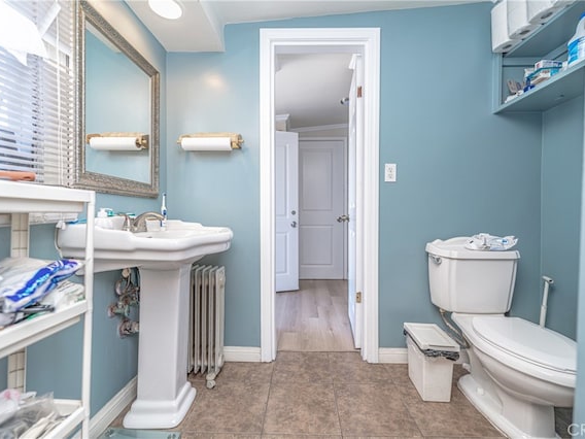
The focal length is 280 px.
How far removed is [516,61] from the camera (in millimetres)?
1633

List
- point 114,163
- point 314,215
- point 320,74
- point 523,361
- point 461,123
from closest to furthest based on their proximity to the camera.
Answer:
1. point 523,361
2. point 114,163
3. point 461,123
4. point 320,74
5. point 314,215

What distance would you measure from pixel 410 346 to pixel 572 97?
1.58 m

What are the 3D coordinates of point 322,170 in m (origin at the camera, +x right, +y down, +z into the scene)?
(0.45, -0.71, 4.03)

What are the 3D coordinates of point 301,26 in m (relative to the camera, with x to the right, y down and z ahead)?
(0.06, -1.19, 1.72)

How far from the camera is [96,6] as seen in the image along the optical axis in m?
1.18

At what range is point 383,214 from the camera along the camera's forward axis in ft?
5.64

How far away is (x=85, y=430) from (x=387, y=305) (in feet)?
4.91

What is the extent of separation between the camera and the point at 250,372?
165 centimetres

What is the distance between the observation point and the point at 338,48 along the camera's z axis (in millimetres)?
1756

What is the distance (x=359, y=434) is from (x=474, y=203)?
55.2 inches

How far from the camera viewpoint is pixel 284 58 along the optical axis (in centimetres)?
228

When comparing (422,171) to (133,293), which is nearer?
(133,293)

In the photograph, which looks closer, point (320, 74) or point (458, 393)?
point (458, 393)

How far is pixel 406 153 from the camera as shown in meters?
1.71

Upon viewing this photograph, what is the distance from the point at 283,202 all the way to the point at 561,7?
102 inches

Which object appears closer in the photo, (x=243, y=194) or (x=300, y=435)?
(x=300, y=435)

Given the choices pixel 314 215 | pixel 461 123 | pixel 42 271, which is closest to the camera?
pixel 42 271

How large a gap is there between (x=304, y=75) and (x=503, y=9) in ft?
5.00

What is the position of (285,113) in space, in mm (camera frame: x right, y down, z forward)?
(-78, -1336, 3537)

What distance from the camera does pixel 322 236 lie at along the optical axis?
4.05 metres

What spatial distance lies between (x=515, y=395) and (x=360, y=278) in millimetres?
912

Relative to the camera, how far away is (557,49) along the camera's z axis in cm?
150
